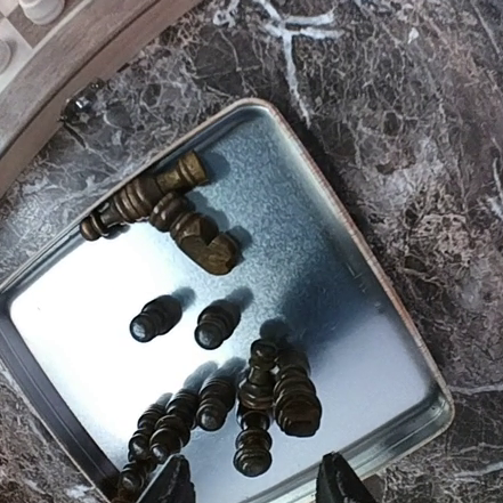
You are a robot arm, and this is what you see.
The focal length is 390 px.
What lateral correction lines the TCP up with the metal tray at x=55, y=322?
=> Best guess: 9.5 cm left.
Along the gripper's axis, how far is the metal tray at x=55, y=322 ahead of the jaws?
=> It's 8.0 cm.
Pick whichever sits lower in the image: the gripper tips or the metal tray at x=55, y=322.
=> The gripper tips are lower in the image.
